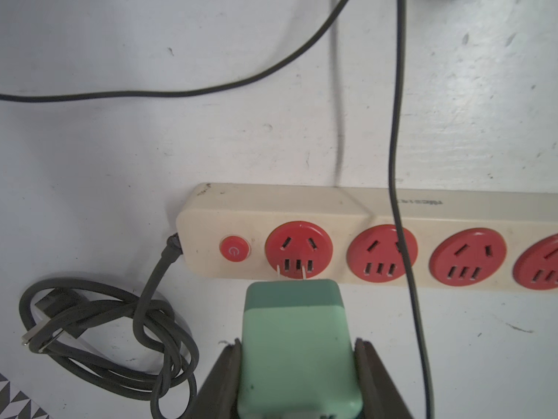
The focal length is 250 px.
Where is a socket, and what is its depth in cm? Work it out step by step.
Pixel: (299, 250)
Opposite edges: (264, 249), (332, 249)
Span in pixels = 332 - 264 = 68 px
Real span: about 3.6 cm
Distance = focal length * real span / span in pixels = 250 * 3.6 / 68 = 13.2 cm
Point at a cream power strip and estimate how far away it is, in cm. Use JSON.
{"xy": [399, 205], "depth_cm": 13.1}
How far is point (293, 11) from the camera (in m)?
0.108
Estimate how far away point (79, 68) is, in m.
0.125
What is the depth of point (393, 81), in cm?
11.8
